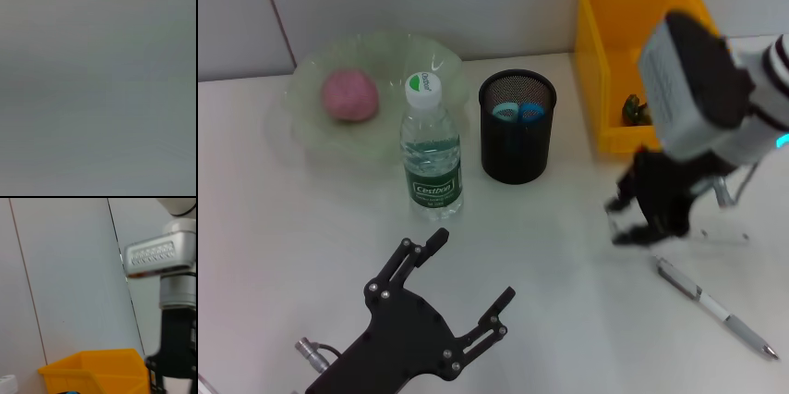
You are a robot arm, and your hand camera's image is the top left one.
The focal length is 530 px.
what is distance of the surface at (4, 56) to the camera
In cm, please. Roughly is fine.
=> Around 29 cm
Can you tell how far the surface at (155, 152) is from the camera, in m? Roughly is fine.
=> Around 0.27 m
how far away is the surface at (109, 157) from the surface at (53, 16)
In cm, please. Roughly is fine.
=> Around 9 cm
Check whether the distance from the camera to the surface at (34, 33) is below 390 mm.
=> Yes
